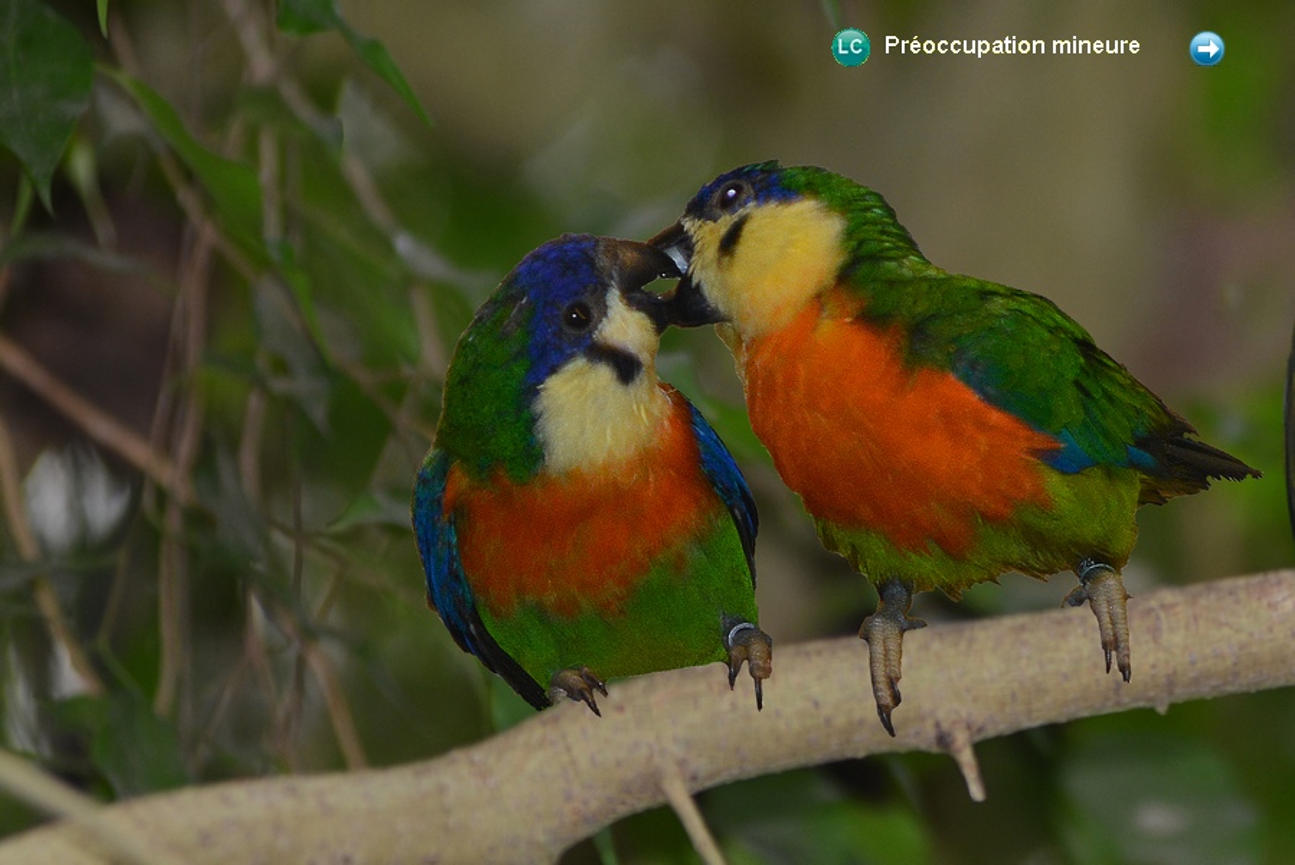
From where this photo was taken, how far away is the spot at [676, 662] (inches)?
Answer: The depth is 18.9 in.
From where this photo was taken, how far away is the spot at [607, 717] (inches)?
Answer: The depth is 18.3 in.
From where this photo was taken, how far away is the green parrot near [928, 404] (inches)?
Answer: The depth is 16.8 in.
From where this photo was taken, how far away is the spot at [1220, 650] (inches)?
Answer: The depth is 17.8 in.
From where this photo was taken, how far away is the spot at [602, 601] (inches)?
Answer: The depth is 18.1 in.
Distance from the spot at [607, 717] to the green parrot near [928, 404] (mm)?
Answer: Close to 101 mm.
